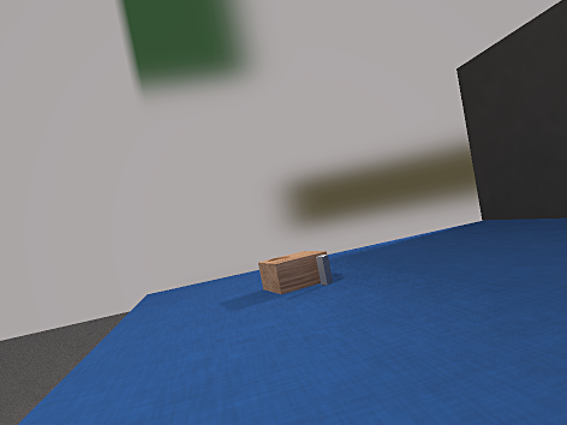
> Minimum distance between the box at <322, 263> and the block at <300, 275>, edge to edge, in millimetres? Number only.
14
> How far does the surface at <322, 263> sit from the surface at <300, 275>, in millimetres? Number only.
48
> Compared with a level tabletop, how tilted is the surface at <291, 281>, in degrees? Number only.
90
